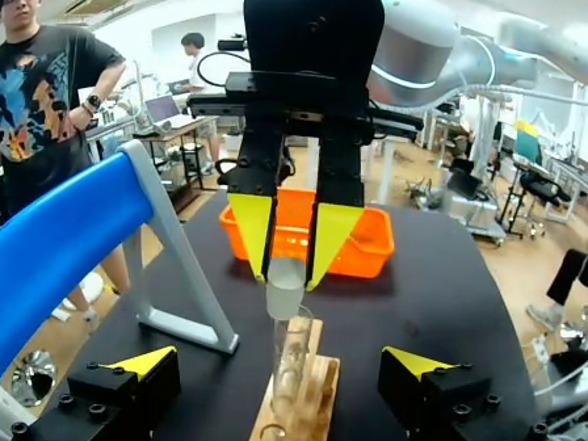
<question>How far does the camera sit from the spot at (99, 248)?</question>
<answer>176 mm</answer>
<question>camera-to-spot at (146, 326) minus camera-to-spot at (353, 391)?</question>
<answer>71 mm</answer>
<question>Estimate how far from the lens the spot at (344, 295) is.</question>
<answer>432 mm</answer>
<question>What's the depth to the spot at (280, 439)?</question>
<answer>172 mm</answer>
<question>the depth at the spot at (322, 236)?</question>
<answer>116 mm</answer>
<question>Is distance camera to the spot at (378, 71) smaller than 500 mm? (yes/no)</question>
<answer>yes</answer>
